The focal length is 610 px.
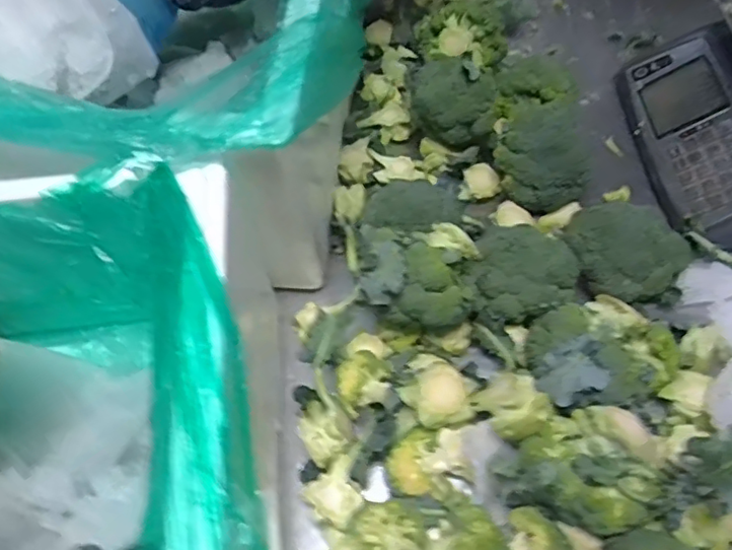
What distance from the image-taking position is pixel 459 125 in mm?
733

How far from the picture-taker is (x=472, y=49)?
840 mm

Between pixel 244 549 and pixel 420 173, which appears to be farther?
pixel 420 173

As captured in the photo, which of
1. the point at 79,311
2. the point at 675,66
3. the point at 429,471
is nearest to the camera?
the point at 429,471

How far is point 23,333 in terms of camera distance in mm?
650

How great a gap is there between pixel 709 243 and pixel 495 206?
0.786ft

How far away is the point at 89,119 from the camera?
474 mm

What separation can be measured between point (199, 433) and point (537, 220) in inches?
20.38

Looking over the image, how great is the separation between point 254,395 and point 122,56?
372mm

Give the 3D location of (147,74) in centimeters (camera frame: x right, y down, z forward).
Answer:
(-23.1, -21.2, 64.9)

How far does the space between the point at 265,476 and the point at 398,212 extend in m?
0.310

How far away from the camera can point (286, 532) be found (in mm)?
585

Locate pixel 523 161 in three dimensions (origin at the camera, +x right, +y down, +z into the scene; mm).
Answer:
(185, -132, 719)

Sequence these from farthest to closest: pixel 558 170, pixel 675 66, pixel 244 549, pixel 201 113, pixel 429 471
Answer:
pixel 675 66, pixel 558 170, pixel 429 471, pixel 201 113, pixel 244 549

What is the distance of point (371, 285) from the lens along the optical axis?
0.583m

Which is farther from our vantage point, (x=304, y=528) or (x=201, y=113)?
(x=304, y=528)

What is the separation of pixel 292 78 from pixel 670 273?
0.448 m

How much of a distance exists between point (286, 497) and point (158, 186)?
325 mm

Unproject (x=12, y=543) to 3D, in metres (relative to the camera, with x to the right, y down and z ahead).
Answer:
(-0.223, 0.169, 0.388)

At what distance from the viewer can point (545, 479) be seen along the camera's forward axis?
52.5cm

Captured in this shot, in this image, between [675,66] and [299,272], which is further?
[675,66]

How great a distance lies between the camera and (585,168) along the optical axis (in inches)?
29.18

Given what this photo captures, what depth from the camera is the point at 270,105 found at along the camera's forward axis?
0.522 metres
